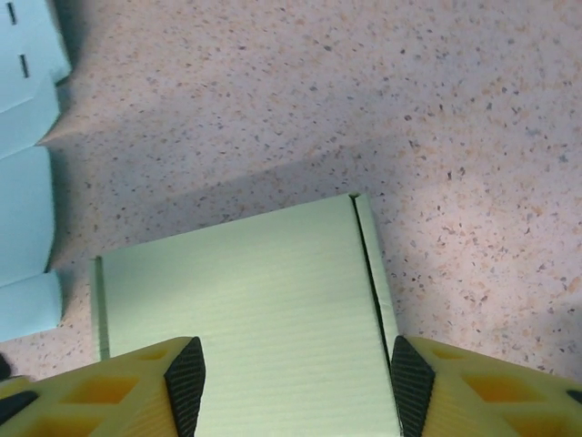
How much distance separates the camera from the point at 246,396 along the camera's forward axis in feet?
0.525

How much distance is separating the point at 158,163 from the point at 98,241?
0.228ft

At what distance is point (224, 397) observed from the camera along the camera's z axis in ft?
0.536

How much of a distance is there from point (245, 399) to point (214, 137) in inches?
6.09

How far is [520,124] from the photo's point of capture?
0.179 metres

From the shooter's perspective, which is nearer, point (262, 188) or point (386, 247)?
point (386, 247)

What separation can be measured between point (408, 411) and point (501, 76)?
17.9 centimetres

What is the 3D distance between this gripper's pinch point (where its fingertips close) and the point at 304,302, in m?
0.065

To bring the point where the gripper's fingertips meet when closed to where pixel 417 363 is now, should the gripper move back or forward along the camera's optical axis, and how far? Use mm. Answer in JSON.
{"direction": "back", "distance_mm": 18}

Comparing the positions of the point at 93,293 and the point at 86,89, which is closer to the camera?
the point at 93,293

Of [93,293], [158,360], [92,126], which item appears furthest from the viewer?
[92,126]

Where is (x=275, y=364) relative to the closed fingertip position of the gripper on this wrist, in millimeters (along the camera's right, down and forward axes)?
(-9, 29, 65)

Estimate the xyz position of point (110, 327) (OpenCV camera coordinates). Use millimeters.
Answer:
(-96, 55, 186)

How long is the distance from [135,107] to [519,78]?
240mm

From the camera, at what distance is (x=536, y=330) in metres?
0.166

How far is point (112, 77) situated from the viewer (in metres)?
0.261

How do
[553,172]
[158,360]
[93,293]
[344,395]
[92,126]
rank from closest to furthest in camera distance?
1. [158,360]
2. [344,395]
3. [553,172]
4. [93,293]
5. [92,126]

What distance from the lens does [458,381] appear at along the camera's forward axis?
6.5 centimetres

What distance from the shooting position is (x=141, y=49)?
25.7 centimetres

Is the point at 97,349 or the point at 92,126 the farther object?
the point at 92,126

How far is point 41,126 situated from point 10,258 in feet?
0.336

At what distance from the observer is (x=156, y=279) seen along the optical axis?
7.15 inches

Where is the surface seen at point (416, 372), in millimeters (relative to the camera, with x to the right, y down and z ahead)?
(26, 32, 76)

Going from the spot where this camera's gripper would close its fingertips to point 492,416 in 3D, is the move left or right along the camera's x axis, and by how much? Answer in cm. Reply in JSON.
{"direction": "right", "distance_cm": 3.0}

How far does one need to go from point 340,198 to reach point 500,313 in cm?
9.8

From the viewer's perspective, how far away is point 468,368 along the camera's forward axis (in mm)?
71

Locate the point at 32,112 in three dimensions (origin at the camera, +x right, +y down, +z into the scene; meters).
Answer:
(-0.205, -0.086, 0.277)
